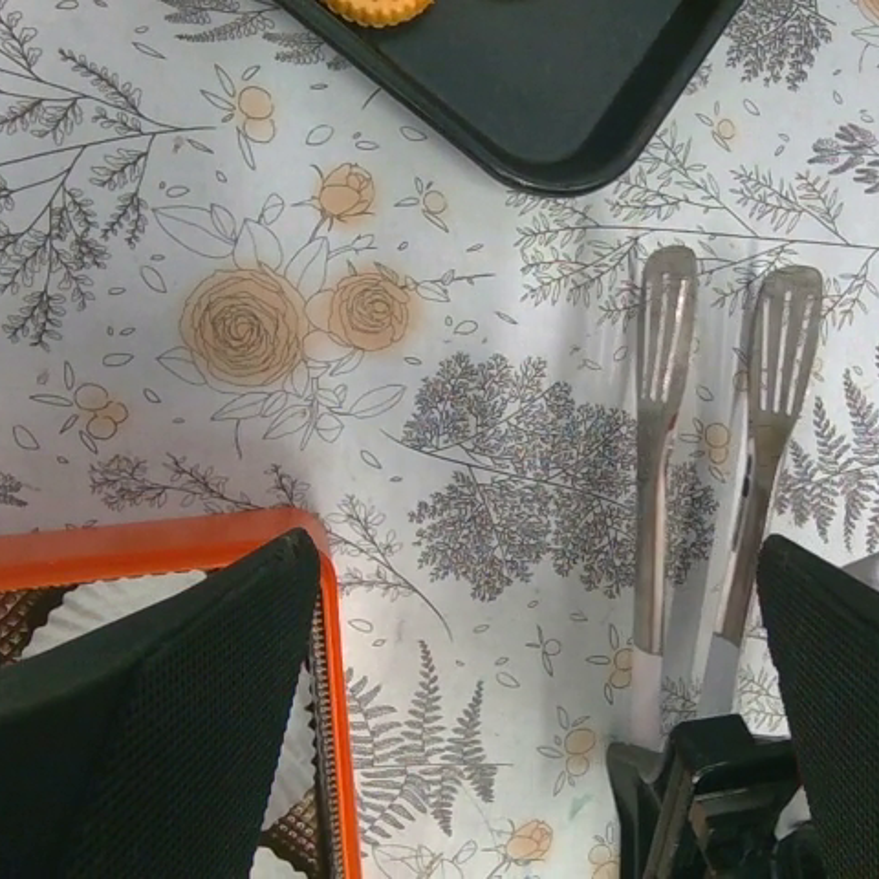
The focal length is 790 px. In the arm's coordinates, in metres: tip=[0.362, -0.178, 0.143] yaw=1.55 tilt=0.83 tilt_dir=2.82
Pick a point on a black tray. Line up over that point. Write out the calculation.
Black tray: pixel (544, 81)
Where the gripper would land: (424, 465)
Gap right in the picture ≈ 0.043 m
Gap up in the picture ≈ 0.135 m
Picture right, in the arm's axes = (cos(yaw), sin(yaw)) = (cos(1.55), sin(1.55)) = (0.021, 1.000)
Picture up, in the arm's axes = (-sin(yaw), cos(yaw)) = (-1.000, 0.021)
Move = gap right · picture right + gap up · picture up = 0.043 · (0.021, 1.000) + 0.135 · (-1.000, 0.021) = (-0.134, 0.046) m
Target = tip + move = (0.362, -0.178) + (-0.134, 0.046) = (0.228, -0.132) m
Distance to move = √((-0.134)² + 0.046²) = 0.142 m
Lined up before the move (within 0.02 m)? 0.142 ≥ 0.02, so no
